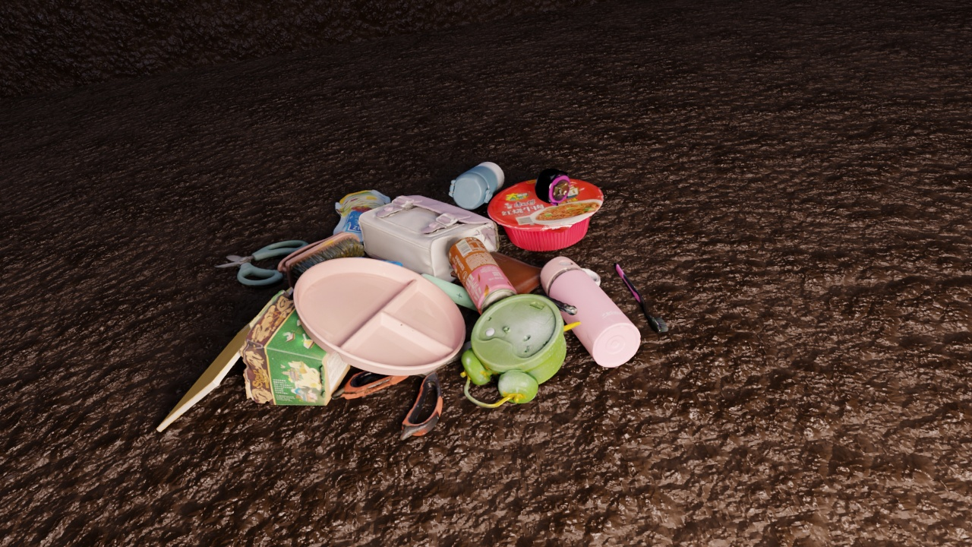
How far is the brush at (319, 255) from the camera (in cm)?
115.8
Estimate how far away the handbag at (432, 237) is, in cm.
115.6
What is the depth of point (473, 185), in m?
1.21
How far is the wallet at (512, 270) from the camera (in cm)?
106.1
